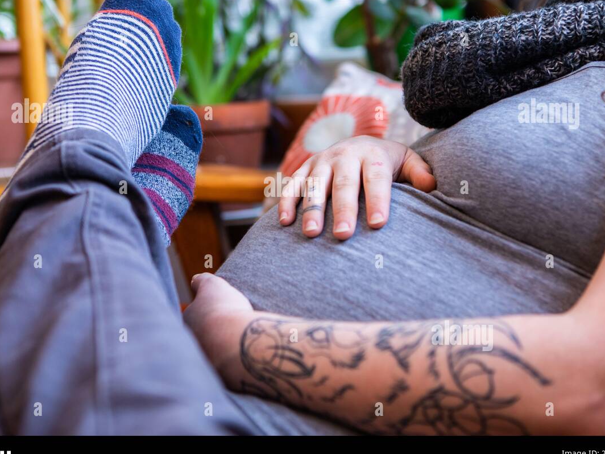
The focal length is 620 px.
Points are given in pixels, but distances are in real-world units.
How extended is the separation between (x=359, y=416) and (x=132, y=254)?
0.21m

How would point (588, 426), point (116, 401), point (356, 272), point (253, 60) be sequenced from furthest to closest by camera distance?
1. point (253, 60)
2. point (356, 272)
3. point (588, 426)
4. point (116, 401)

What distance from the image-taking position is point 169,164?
725 millimetres

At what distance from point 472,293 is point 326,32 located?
5.66 feet

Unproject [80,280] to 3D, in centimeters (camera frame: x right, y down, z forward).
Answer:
(-15, 4, 42)

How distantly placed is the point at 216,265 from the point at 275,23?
108 cm

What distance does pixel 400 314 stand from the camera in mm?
509

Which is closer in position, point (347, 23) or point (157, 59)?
point (157, 59)

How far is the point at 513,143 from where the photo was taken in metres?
0.55

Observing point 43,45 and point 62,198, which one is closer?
point 62,198

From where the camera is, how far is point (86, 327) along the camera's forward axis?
40cm

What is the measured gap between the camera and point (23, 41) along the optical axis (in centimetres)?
131

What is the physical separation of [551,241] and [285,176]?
2.23ft

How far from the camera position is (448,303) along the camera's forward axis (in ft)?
1.65

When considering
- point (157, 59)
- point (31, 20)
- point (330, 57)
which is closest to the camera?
point (157, 59)

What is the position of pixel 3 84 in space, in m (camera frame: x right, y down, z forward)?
(-0.73, -0.35, 1.50)

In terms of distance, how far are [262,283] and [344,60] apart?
1602 millimetres

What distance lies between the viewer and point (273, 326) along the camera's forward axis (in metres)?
0.51

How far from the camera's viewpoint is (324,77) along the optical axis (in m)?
2.05

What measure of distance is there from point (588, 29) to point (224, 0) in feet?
4.59

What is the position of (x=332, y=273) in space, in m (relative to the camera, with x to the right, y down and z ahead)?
(0.03, 0.04, 0.54)

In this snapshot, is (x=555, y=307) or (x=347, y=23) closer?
(x=555, y=307)

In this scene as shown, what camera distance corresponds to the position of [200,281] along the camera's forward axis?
63 cm
